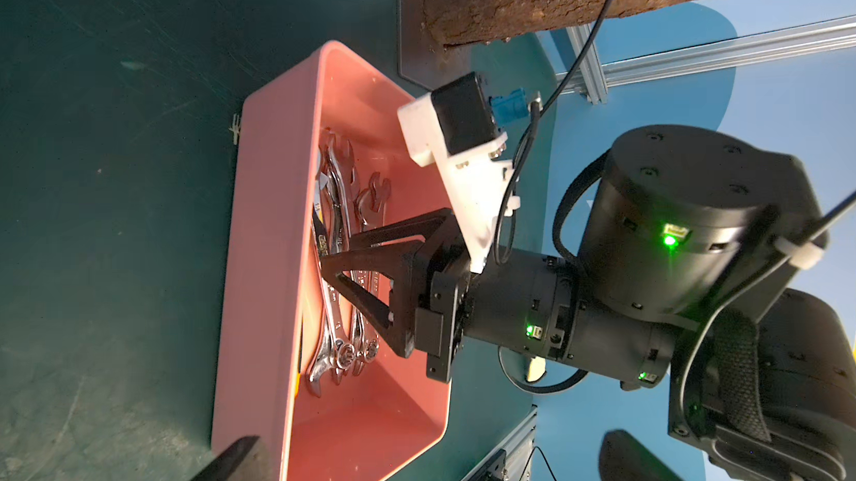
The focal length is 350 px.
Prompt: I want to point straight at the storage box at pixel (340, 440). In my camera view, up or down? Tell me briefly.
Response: Head down to aim at the storage box.

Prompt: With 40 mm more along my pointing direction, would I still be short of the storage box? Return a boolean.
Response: True

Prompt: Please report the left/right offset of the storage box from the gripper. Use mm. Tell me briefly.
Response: Close to 69 mm left.

